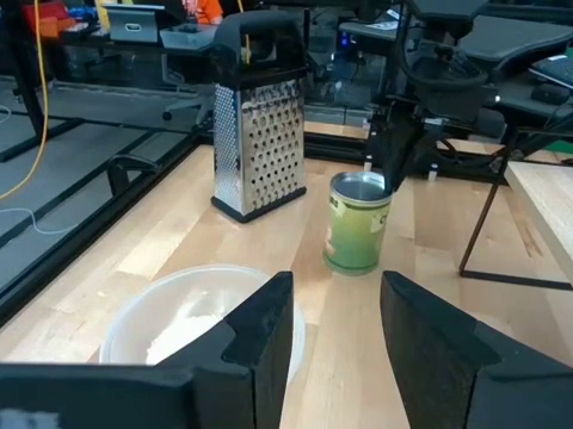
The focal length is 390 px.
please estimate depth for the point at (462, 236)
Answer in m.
approximately 0.501 m
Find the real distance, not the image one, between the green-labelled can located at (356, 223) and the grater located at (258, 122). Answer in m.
approximately 0.177 m
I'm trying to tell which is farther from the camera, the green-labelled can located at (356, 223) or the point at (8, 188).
the point at (8, 188)
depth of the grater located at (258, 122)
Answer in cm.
approximately 46.9 cm
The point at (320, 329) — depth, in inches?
approximately 14.6 in
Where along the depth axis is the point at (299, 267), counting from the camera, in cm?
approximately 44.5 cm
